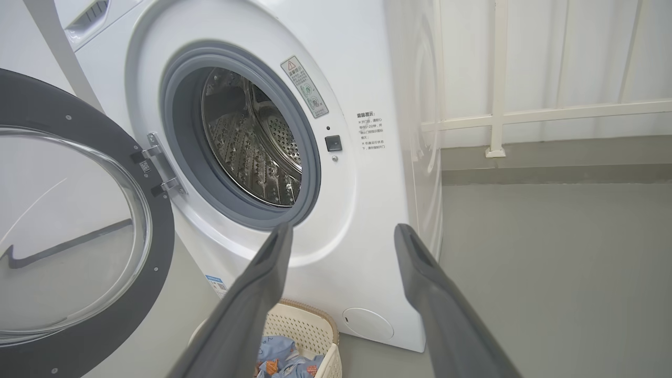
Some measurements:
Input: Report the depth value at the spot at pixel (531, 15).
(A) 186 millimetres (B) 86 millimetres (C) 402 millimetres (D) 869 millimetres
Output: D
Input: Which is further off, the spot at pixel (409, 70) or the spot at pixel (564, 129)?
(A) the spot at pixel (409, 70) (B) the spot at pixel (564, 129)
Output: B
Input: Find the distance between the spot at pixel (423, 74) and the camera.
(A) 431 millimetres (B) 615 millimetres
Output: A
Input: Depth-wise, which is further back, the spot at pixel (270, 30) or the spot at pixel (194, 92)?
(A) the spot at pixel (194, 92) (B) the spot at pixel (270, 30)
Output: A
Input: Along the viewing direction, how far away is the spot at pixel (582, 138)?
(A) 2055 millimetres (B) 1052 millimetres
Output: B
Input: Could you tell me how far apart the spot at pixel (409, 70) and the spot at pixel (564, 129) really are?
(A) 1142 millimetres (B) 2102 millimetres
Output: A
